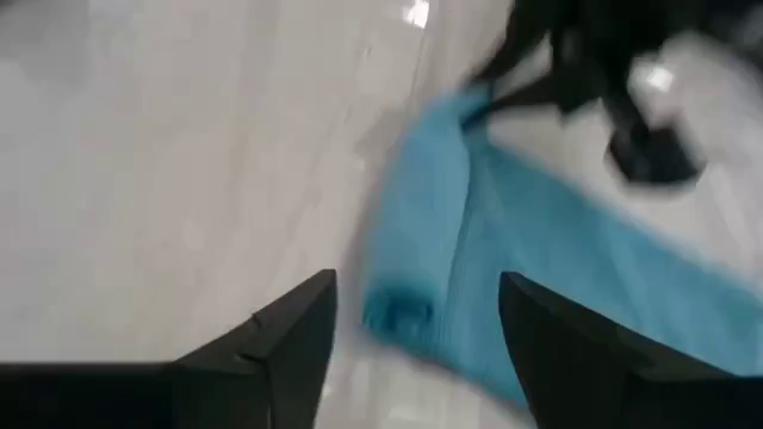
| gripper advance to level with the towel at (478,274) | 3 in |
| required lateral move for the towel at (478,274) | Right |
